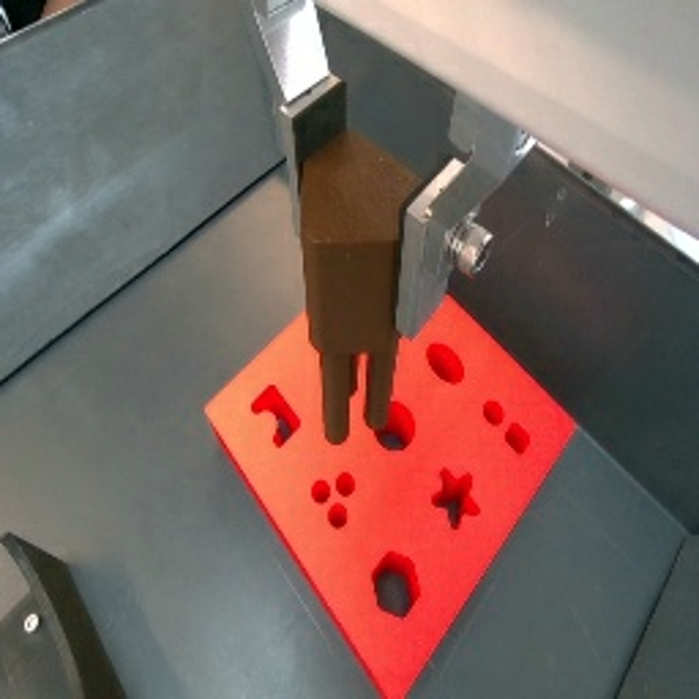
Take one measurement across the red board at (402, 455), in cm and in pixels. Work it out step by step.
Physical span ~ 23.0 cm
Opposite edges: (295, 559), (508, 355)
Apparent span = sqrt((508 - 295)**2 + (559 - 355)**2) = 295 px
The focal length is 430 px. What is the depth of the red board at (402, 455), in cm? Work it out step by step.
Distance = focal length * physical span / apparent span = 430 * 23.0 / 295 = 33.5 cm
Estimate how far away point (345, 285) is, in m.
0.131
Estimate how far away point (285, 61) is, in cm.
12.1
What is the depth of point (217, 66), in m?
0.511
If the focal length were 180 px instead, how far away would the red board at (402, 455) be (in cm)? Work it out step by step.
Distance = focal length * physical span / apparent span = 180 * 23.0 / 295 = 14.0 cm
